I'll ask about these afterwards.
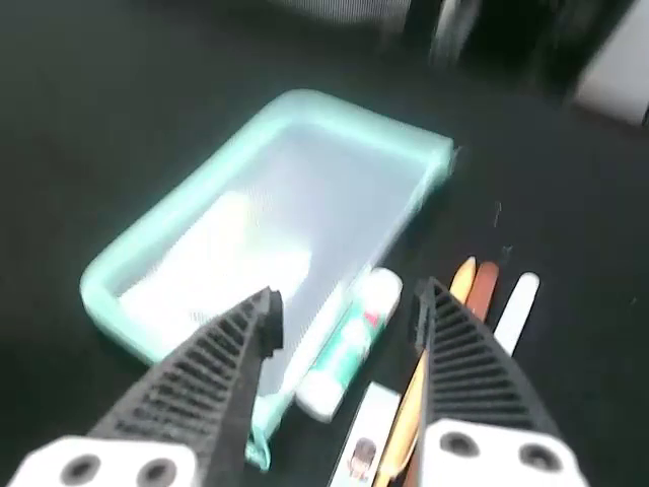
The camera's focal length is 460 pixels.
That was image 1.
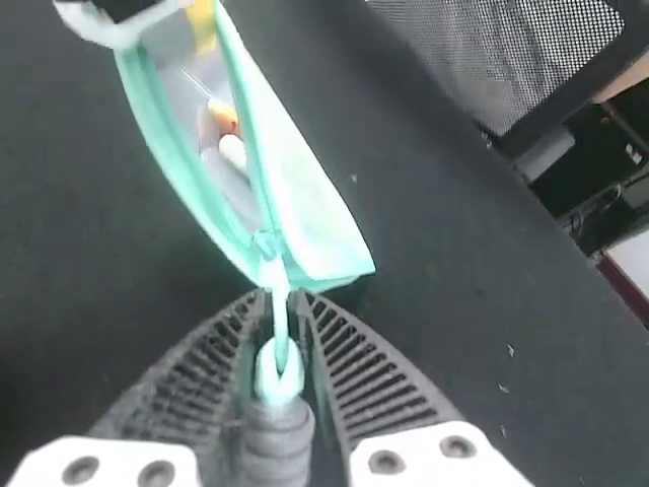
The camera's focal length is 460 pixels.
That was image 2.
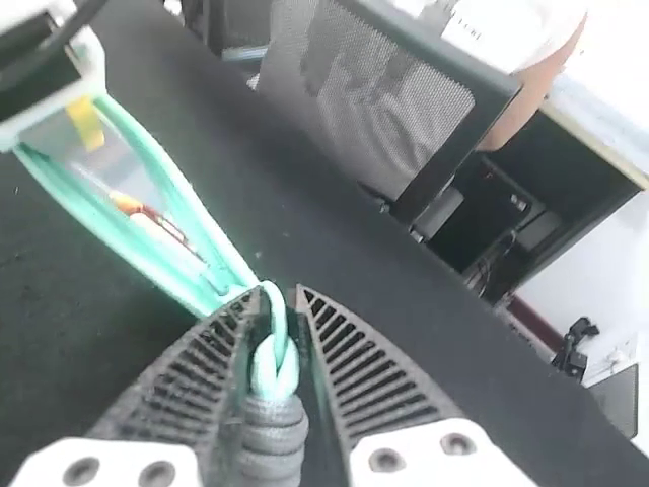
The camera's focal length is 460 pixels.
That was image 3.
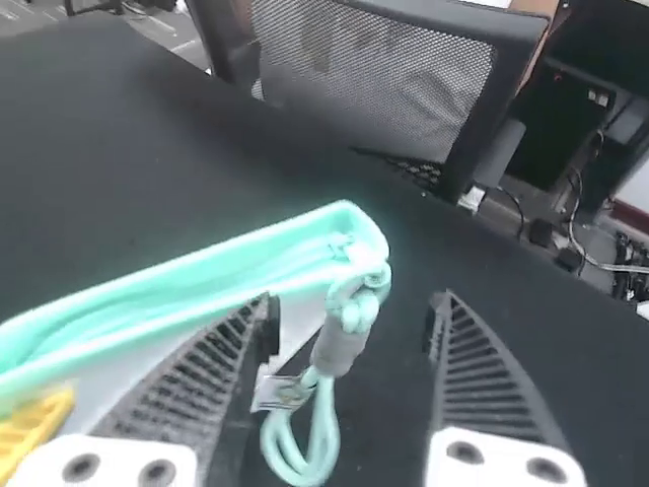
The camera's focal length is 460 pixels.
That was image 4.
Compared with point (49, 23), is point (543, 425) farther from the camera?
no
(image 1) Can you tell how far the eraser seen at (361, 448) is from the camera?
0.22 m
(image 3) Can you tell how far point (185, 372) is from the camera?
0.10 m
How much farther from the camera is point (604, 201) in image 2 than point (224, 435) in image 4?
1.82 m
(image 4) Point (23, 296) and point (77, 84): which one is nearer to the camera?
point (23, 296)
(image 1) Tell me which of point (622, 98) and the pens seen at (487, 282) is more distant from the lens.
point (622, 98)
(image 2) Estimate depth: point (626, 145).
1.69 m
